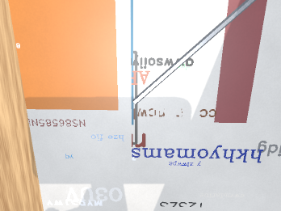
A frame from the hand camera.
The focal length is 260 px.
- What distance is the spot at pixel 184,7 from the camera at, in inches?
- 5.0 in
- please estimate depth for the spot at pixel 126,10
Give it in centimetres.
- 12.8 cm
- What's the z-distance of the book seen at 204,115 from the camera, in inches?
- 5.5 in
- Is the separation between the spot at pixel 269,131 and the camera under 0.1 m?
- no
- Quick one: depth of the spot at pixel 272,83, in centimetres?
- 13.6 cm
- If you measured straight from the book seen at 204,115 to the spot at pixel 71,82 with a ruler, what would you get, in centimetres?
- 7.2 cm
